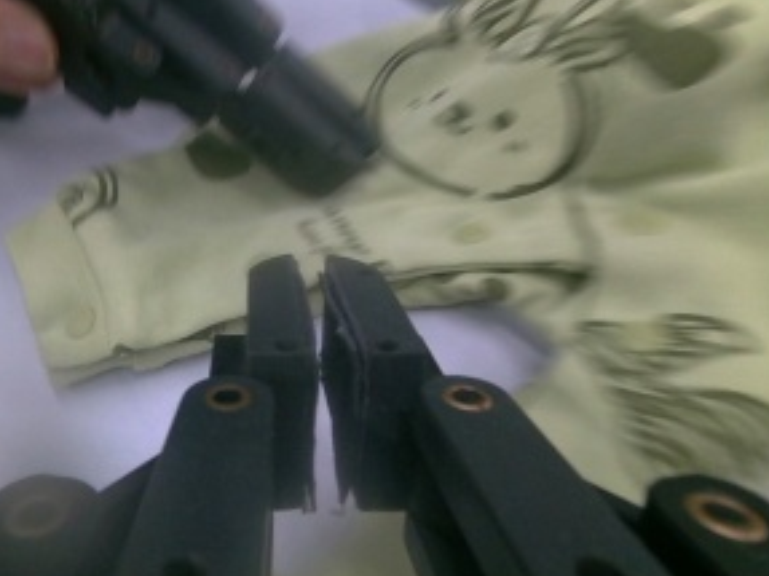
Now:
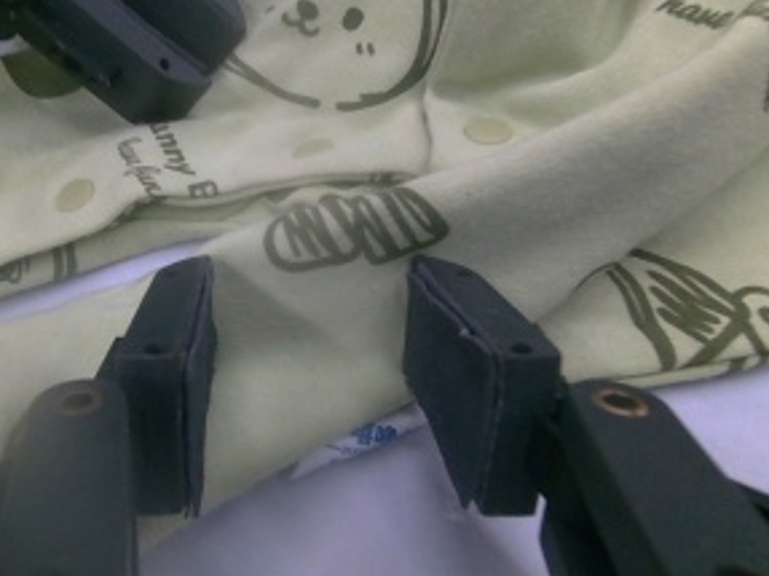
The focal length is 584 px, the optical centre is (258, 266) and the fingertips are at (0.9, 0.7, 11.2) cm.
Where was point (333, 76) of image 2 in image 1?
[486, 169]
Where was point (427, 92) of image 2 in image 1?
[579, 186]
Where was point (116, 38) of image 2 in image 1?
[299, 123]
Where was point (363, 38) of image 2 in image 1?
[513, 138]
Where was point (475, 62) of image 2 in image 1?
[626, 162]
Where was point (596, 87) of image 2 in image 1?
[749, 190]
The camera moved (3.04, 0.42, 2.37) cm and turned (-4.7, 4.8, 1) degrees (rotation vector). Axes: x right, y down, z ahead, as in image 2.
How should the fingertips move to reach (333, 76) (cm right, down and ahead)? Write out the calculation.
Match in image 1: (486, 169)
Lens distortion: small
Corrected for the turn = (486, 169) rotated by (4.7, -4.8, -1) degrees = (433, 119)
Parallax in x = 433 - 333 = 100 px
Pixels from centre = 433 - 258 = 175 px
Depth = (focal length * move right - pixels from centre * move ahead) / parallax = (584 * 3.04 - 175 * 2.37) / 100 = (1775.36 - 414.75) / 100 = 1360.61 / 100 = 13.6 cm
Right of the camera = (x - centre x) * depth / focal length = (333 - 258) * 13.6 / 584 = 1.7 cm
Down from the camera = (y - centre y) * depth / focal length = (76 - 266) * 13.6 / 584 = -4.4 cm
Offset = (right, down, depth) - fingertips = (1.7, -4.4, 13.6) - (0.9, 0.7, 11.2) = (0.8, -5.1, 2.4) cm
Is that point where the fingertips would close? no
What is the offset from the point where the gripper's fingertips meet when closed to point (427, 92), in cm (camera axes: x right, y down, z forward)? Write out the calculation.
Match in image 1: (579, 186)
Lens distortion: small
Corrected for the turn = (579, 186) rotated by (4.7, -4.8, -1) degrees = (520, 136)
Parallax in x = 520 - 427 = 93 px
Pixels from centre = 520 - 258 = 262 px
Depth = (focal length * move right - pixels from centre * move ahead) / parallax = (584 * 3.04 - 262 * 2.37) / 93 = (1775.36 - 620.94) / 93 = 1154.42 / 93 = 12.4 cm
Right of the camera = (x - centre x) * depth / focal length = (427 - 258) * 12.4 / 584 = 3.6 cm
Down from the camera = (y - centre y) * depth / focal length = (92 - 266) * 12.4 / 584 = -3.7 cm
Offset = (right, down, depth) - fingertips = (3.6, -3.7, 12.4) - (0.9, 0.7, 11.2) = (2.7, -4.4, 1.2) cm
Is that point where the fingertips would close? no
